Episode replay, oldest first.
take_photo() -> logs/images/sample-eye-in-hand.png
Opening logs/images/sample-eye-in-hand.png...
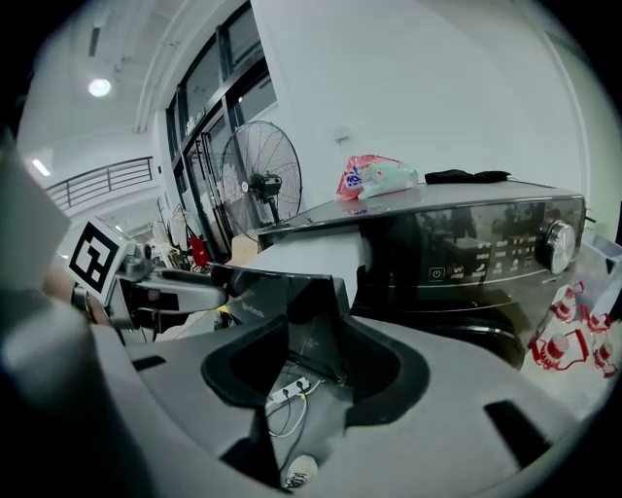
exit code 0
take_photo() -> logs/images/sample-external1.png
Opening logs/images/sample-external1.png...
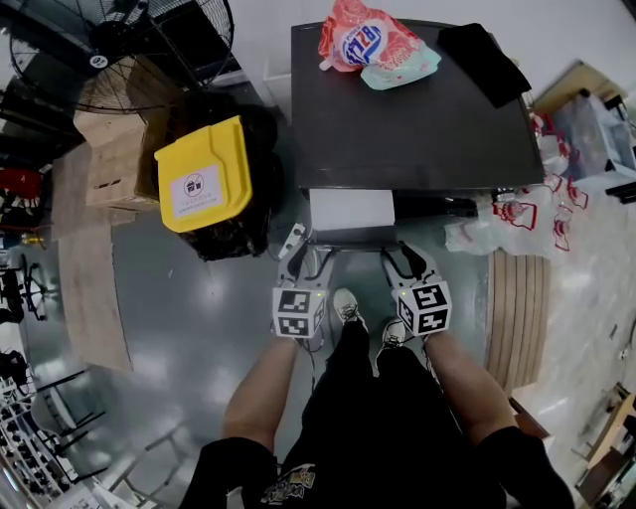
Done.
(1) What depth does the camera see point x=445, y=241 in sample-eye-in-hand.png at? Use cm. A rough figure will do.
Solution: Point x=445, y=241 in sample-eye-in-hand.png appears at a camera distance of 13cm.
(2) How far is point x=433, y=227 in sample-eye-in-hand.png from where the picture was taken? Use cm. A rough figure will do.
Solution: Seen from the camera, point x=433, y=227 in sample-eye-in-hand.png lies at a depth of 13cm.
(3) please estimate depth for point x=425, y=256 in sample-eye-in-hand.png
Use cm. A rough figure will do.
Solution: From the lens, point x=425, y=256 in sample-eye-in-hand.png is about 14cm away.
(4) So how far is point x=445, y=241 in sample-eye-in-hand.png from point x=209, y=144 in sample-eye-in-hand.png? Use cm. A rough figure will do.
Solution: Point x=445, y=241 in sample-eye-in-hand.png and point x=209, y=144 in sample-eye-in-hand.png are 297cm apart.
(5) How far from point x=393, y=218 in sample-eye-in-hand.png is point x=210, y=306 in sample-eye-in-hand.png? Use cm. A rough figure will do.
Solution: The real-world distance between point x=210, y=306 in sample-eye-in-hand.png and point x=393, y=218 in sample-eye-in-hand.png is approximately 22cm.
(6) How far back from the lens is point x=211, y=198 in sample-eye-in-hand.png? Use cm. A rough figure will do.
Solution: The camera sees point x=211, y=198 in sample-eye-in-hand.png at a depth of 216cm.
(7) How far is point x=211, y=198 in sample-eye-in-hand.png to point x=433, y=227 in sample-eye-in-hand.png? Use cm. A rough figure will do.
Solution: As the crow flies, point x=211, y=198 in sample-eye-in-hand.png to point x=433, y=227 in sample-eye-in-hand.png is 286cm.
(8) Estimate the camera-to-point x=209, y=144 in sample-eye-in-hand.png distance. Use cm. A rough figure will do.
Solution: Along the camera's viewing axis, point x=209, y=144 in sample-eye-in-hand.png is 181cm out.
